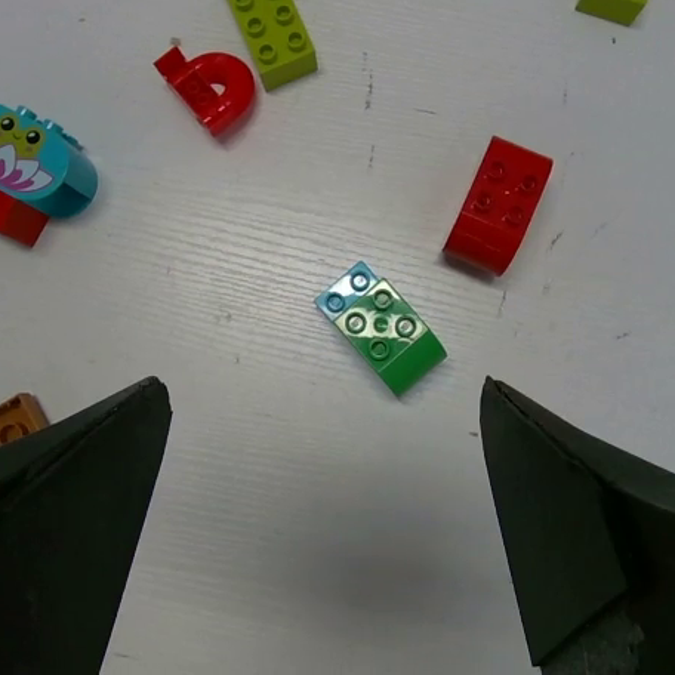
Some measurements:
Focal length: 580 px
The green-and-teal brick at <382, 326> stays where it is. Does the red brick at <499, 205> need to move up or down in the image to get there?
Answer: down
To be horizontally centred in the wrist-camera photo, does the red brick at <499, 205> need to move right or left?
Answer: left
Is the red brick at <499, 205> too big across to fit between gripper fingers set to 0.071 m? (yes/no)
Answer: no
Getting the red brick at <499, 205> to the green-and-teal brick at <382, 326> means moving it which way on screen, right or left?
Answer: left
